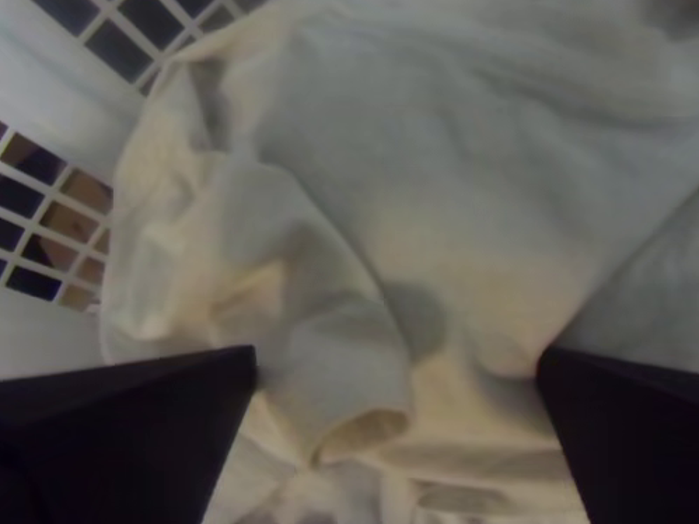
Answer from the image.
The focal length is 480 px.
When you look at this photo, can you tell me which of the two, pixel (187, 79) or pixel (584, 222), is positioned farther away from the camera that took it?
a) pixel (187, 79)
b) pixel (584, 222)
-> a) pixel (187, 79)
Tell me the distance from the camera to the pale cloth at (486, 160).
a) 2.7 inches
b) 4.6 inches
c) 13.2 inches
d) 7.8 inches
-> b) 4.6 inches
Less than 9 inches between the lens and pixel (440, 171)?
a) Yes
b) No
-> a) Yes
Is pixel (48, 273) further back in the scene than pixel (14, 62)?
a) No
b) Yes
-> b) Yes
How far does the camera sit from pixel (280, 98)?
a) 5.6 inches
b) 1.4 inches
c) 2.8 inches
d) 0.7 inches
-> a) 5.6 inches
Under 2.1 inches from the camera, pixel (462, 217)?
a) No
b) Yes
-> a) No
